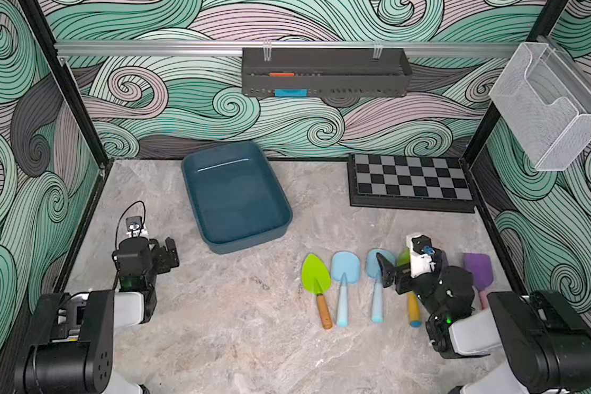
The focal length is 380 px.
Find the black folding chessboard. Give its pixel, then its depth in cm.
(403, 182), 112.5 cm
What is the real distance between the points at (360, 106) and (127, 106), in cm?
68.6
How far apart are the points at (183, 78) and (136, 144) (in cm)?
30.9
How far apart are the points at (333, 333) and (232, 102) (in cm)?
68.2
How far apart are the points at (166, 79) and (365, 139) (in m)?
0.63
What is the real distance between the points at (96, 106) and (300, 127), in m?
0.61
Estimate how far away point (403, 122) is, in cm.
117.9
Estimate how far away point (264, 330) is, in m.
0.89
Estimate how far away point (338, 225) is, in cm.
108.5
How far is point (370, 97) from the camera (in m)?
1.11
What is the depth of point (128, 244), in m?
0.76
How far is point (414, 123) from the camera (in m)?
1.19
